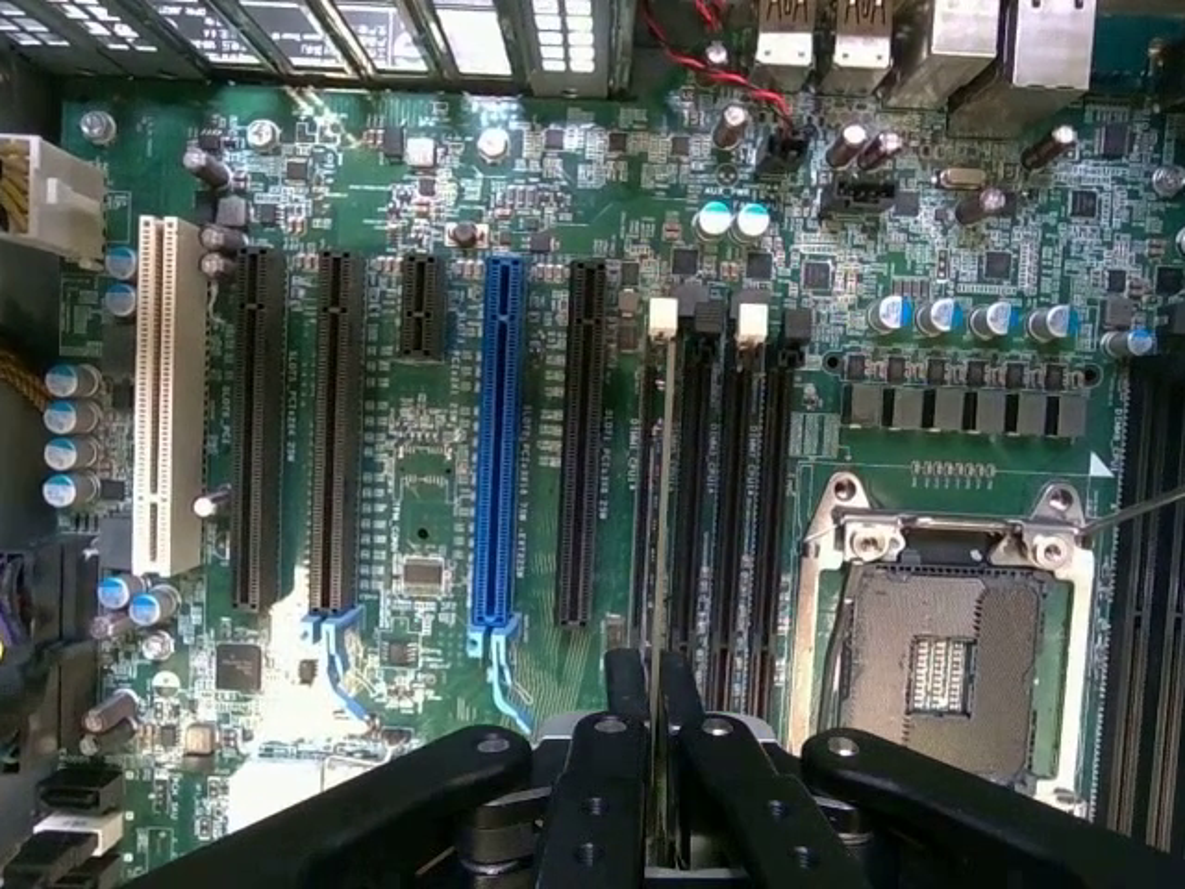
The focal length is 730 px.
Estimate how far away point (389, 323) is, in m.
0.185
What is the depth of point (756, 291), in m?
0.176
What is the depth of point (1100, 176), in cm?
18.2
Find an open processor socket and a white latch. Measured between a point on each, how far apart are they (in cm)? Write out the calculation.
Open processor socket: pixel (943, 658), depth ≈ 18.6 cm
White latch: pixel (661, 317), depth ≈ 16.8 cm
Difference in the image plane ≈ 11.2 cm
Depth difference = 18.6 - 16.8 = 1.8 cm
Straight-line distance = √(difference in the image plane² + depth difference²) = √(11.2² + 1.8²) = 11.3 cm
